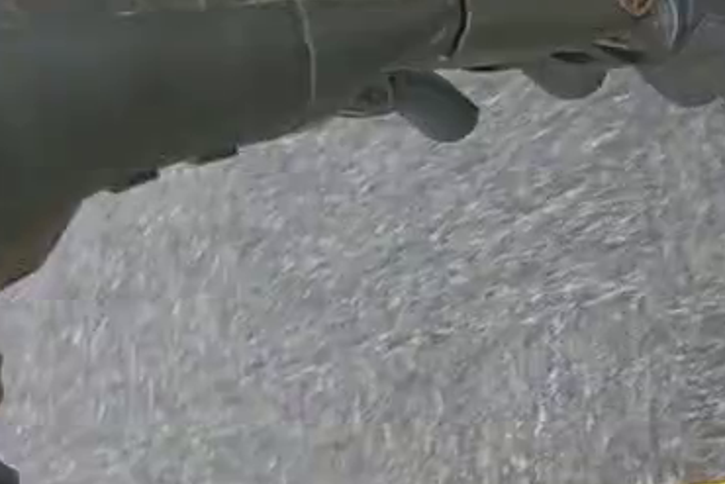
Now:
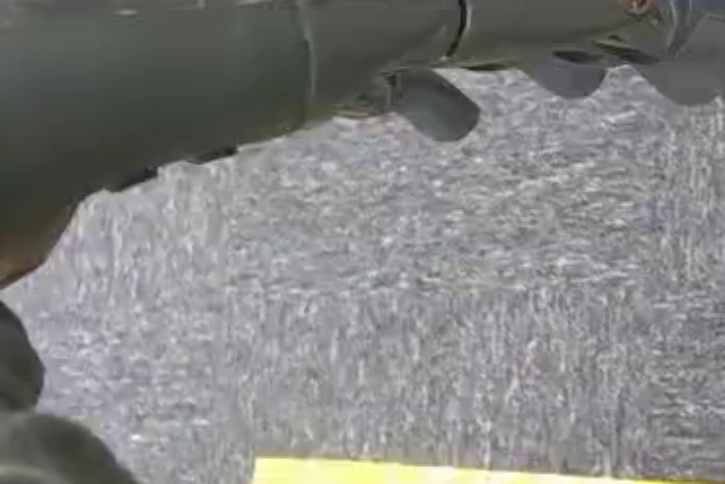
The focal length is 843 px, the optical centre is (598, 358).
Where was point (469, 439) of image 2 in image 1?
[506, 481]
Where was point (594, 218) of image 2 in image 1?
[594, 239]
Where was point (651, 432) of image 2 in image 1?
[688, 437]
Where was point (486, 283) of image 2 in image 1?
[498, 323]
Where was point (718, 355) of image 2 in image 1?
out of view
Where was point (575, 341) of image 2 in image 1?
[596, 363]
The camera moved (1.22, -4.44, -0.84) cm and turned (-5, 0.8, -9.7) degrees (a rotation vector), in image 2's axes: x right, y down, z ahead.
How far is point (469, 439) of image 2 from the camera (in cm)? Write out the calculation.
Match in image 1: (506, 481)
Lens distortion: small
With the camera's turn undone = (506, 481) rotated by (5, -0.8, 9.7) degrees = (482, 389)
Parallax in y = 389 − 439 = -50 px
Pixels from centre = 389 − 358 = 31 px
Depth = (focal length × move down − pixels from centre × move ahead) / parallax = (843 × (-4.44) − 31 × (-0.84)) / (-50) = (-3742.92 − (-26.04)) / (-50) = -3716.88 / (-50) = 74.3 cm
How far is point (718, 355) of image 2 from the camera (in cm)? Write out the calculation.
Match in image 1: out of view, so can't triangulate
Estimated depth ≈ 67.2 cm
